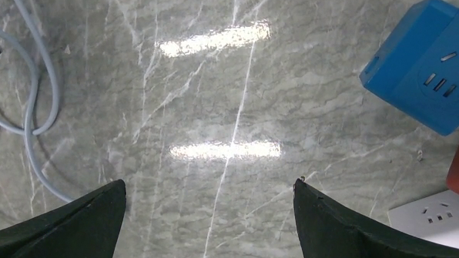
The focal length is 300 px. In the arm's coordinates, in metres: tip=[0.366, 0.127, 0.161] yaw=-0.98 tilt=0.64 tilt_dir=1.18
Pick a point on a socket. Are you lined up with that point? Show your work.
Socket: pixel (429, 219)
Going straight down, the gripper lands at: (276, 119)
Gap right in the picture ~ 0.138 m
Gap up in the picture ~ -0.076 m
Picture right, in the arm's axes = (cos(yaw), sin(yaw)) = (cos(-0.98), sin(-0.98)) = (0.557, -0.830)
Picture up, in the arm's axes = (-sin(yaw), cos(yaw)) = (0.830, 0.557)
Move = gap right * picture right + gap up * picture up = 0.138 * (0.557, -0.830) + (-0.076) * (0.830, 0.557) = (0.014, -0.157) m
Target = tip + move = (0.366, 0.127) + (0.014, -0.157) = (0.380, -0.030) m
Distance to move = sqrt(0.014**2 + (-0.157)**2) = 0.158 m
Lined up (within 0.02 m)? 0.158 >= 0.02, so no
